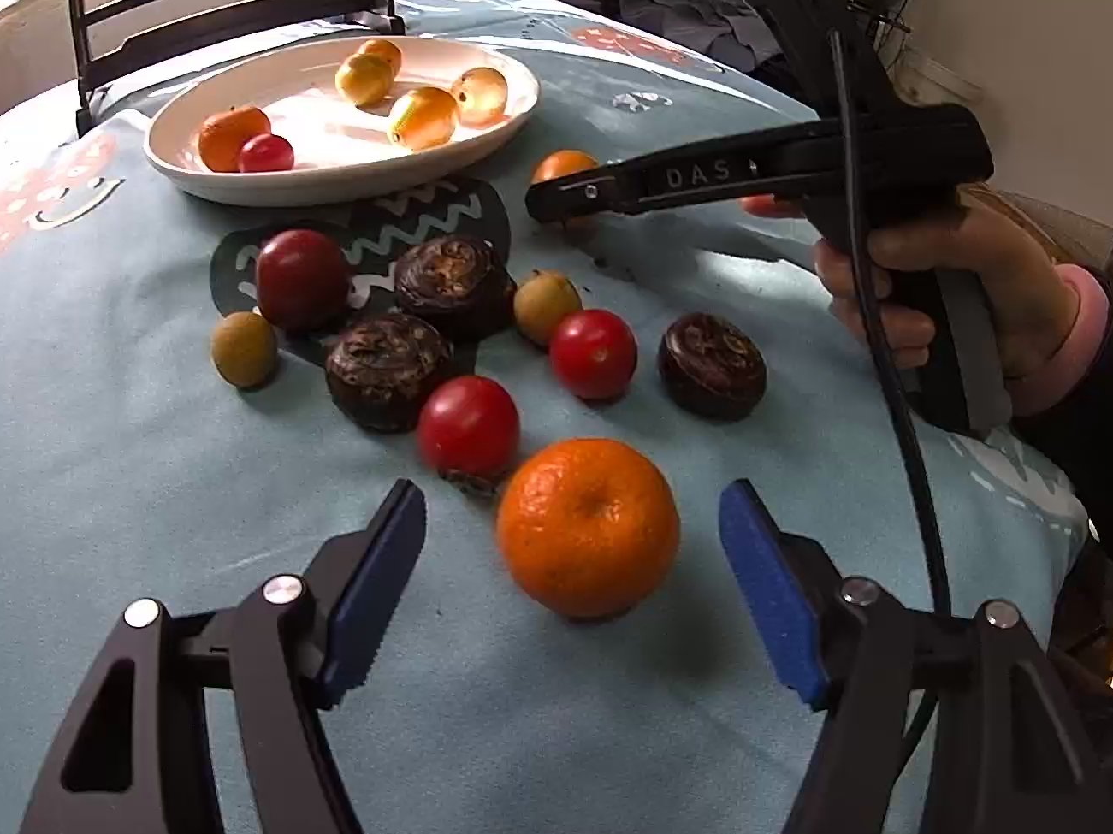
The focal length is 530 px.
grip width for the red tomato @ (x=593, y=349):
2.9 cm
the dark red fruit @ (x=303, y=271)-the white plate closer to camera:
The dark red fruit
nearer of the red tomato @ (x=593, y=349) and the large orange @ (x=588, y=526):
The large orange
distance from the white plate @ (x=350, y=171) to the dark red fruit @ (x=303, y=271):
6.0 cm
